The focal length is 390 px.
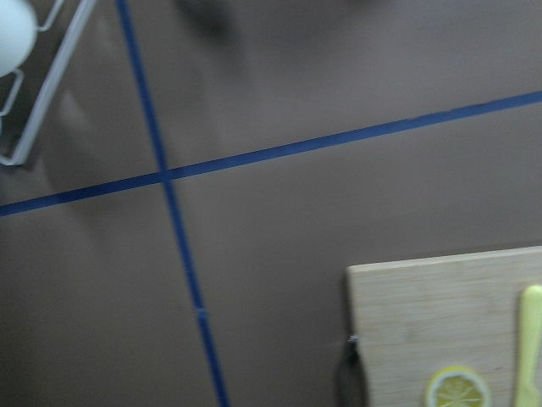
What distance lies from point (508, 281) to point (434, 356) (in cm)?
9.6

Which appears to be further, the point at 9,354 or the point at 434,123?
the point at 9,354

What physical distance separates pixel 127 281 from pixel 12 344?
5.32 inches

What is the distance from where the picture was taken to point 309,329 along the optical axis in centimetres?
38.0

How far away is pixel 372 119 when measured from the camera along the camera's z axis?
361 millimetres

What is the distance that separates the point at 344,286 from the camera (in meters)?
0.38

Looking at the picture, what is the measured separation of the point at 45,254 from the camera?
380mm

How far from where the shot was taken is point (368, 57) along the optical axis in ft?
1.17

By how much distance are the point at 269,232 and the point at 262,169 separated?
6.0 cm

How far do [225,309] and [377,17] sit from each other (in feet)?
1.00

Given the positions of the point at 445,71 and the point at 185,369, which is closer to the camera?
the point at 445,71

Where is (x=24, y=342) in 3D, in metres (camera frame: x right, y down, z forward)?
(-0.244, 0.135, 0.389)

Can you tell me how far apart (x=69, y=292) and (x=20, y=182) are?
11.4cm

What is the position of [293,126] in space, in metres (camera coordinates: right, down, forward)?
(0.020, -0.073, 0.364)

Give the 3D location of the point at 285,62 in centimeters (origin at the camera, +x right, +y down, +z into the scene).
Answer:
(1.3, -13.1, 35.9)

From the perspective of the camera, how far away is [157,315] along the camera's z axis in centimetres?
38.3

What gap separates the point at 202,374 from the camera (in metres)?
0.39

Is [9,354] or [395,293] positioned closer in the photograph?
[395,293]

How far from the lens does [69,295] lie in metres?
0.38

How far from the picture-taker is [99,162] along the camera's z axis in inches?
14.61

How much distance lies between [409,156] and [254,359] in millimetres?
243
